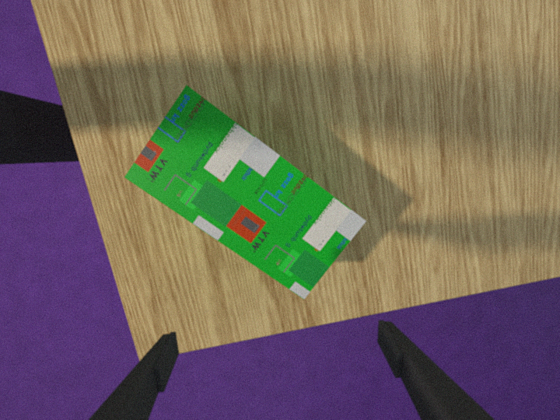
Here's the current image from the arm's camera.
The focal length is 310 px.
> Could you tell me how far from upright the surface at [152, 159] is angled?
90 degrees
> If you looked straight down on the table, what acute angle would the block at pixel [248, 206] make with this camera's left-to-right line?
37 degrees
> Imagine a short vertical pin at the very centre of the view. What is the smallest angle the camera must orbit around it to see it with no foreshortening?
79 degrees
